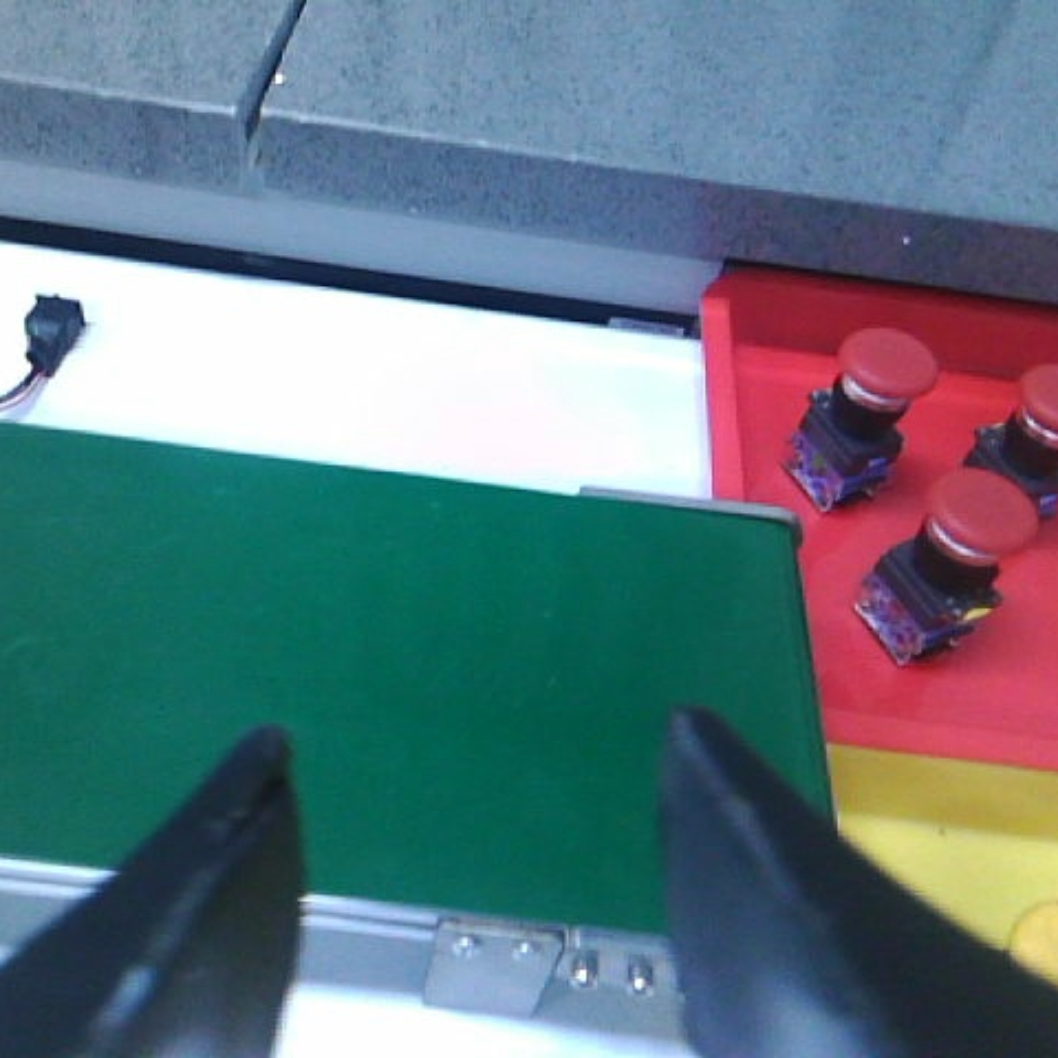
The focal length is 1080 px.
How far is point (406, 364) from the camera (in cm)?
51.0
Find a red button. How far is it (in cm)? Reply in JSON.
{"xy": [887, 362], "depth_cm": 42.2}
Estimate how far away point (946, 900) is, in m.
0.365
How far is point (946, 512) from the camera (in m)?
0.375
